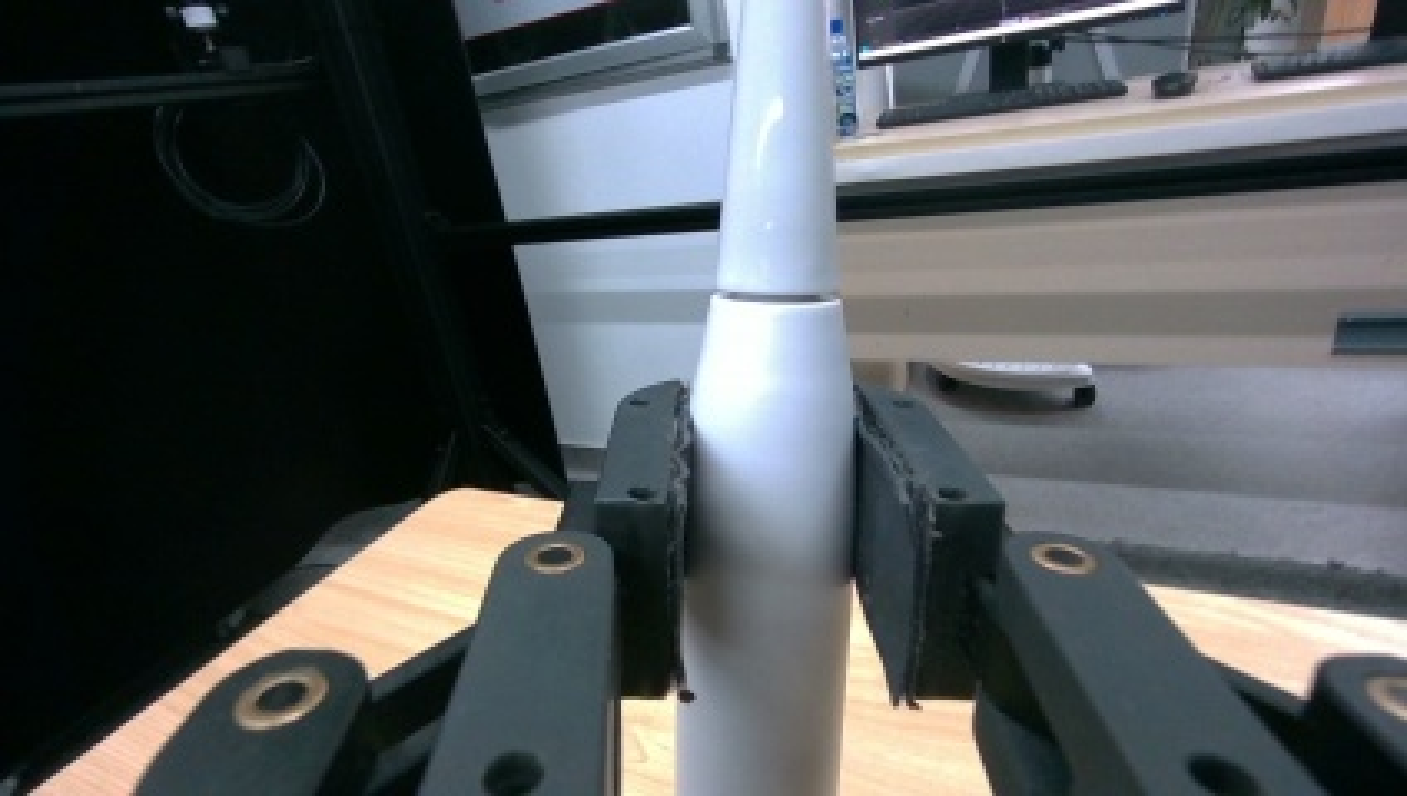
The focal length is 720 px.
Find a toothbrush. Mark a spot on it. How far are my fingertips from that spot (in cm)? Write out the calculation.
Where the fingertips would meet: at (759, 439), depth ~ 11.2 cm
Toothbrush: at (771, 482), depth ~ 9.2 cm
Forward = object depth - fingertip depth = 9.2 - 11.2 = -2.0 cm
Right of the fingertips ~ 0.0 cm
Down from the fingertips ~ 0.4 cm
Distance = sqrt(forward**2 + right**2 + down**2) = sqrt((-2.0)**2 + 0.0**2 + 0.4**2) = 2.0 cm
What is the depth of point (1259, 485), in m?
1.302
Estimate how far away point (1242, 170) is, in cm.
80.9
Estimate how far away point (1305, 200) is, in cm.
100.6
